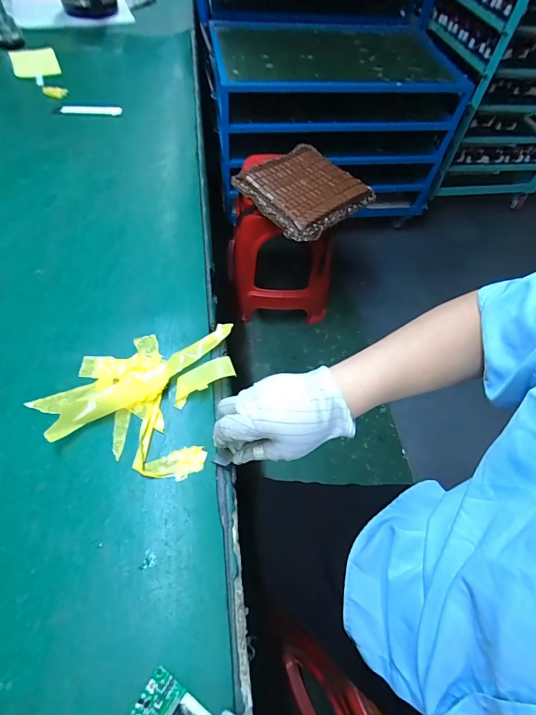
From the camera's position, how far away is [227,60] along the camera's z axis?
1.315 metres

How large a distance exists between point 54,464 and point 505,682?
1.308 feet

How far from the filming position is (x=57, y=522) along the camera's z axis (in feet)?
1.151

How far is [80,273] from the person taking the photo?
1.723ft

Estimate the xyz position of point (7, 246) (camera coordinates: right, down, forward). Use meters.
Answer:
(-0.378, -0.161, 0.546)

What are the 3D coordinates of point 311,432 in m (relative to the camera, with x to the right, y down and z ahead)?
(0.040, 0.069, 0.345)

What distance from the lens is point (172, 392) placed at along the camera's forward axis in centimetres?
43.2

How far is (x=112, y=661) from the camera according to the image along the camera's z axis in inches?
11.65

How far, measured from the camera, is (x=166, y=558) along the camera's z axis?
339 mm

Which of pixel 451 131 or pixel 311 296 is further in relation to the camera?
pixel 451 131

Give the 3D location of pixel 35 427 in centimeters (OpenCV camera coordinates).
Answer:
(-24.7, 7.4, 39.9)

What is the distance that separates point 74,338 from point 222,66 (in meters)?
1.246

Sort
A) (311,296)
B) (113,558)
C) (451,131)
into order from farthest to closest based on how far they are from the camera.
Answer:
(451,131) > (311,296) > (113,558)

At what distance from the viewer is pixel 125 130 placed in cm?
79.4

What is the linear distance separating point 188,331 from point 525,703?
0.426 m

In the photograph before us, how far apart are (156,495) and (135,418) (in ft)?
0.293

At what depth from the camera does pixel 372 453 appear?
1.168 m

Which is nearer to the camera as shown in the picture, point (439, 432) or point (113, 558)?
point (113, 558)

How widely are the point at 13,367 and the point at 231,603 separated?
13.83 inches

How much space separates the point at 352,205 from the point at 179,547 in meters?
0.994

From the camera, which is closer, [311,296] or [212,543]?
[212,543]

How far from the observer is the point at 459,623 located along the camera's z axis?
0.863 feet

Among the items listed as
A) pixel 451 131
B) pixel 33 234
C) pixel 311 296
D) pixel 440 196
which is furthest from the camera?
pixel 440 196
